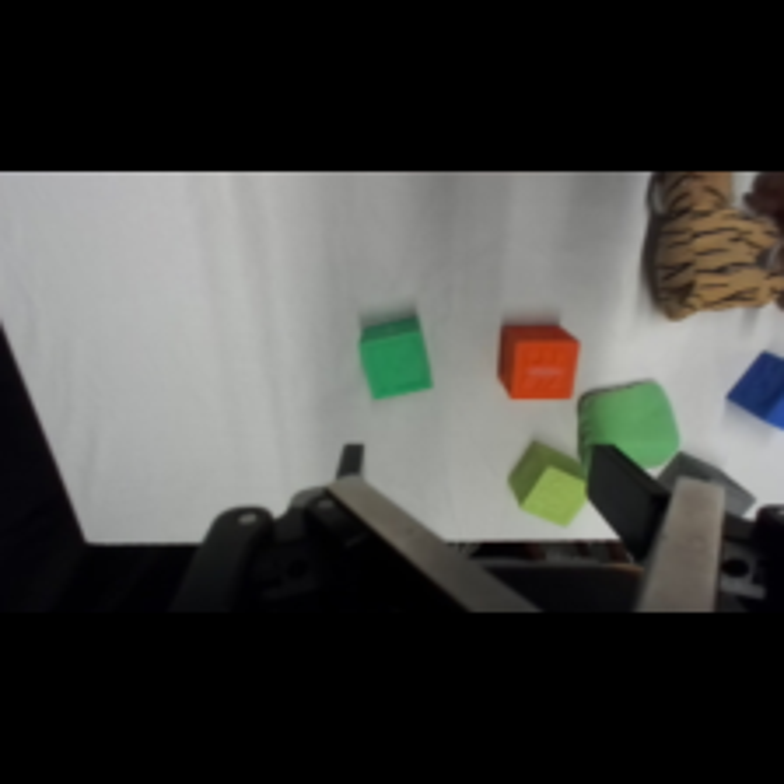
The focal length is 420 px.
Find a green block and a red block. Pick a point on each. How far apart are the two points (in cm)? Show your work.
Green block: pixel (397, 362), depth: about 37.2 cm
Red block: pixel (537, 362), depth: about 36.2 cm
Difference in the image plane: about 12.0 cm
Depth difference = 37.2 - 36.2 = 1.0 cm
Total distance = sqrt(difference in the image plane^2 + depth difference^2) = sqrt(12.0^2 + 1.0^2) = 12.0 cm
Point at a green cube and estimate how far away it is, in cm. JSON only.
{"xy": [638, 421], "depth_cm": 40.1}
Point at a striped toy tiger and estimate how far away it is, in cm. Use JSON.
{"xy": [712, 253], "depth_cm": 32.1}
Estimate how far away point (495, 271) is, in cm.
38.8
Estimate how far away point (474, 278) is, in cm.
39.1
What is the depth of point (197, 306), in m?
0.408
